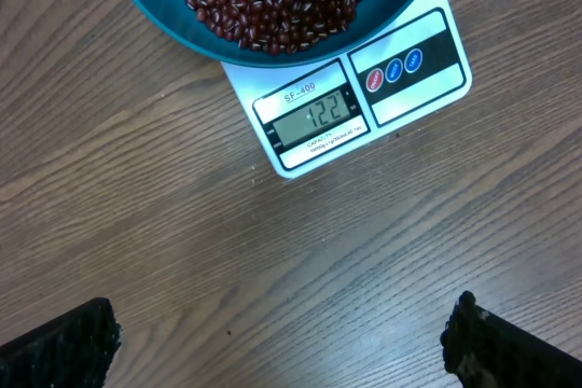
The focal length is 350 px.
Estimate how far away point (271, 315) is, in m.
0.297
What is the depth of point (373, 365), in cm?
30.2
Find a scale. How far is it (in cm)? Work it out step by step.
Location: (323, 106)
Edges: (251, 123), (465, 53)
Span in pixels = sqrt((465 - 251)^2 + (123 - 53)^2) = 225 px
True span ≈ 15.5 cm
Distance = focal length * true span / span in pixels = 350 * 15.5 / 225 = 24.1 cm
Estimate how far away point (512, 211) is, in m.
0.274
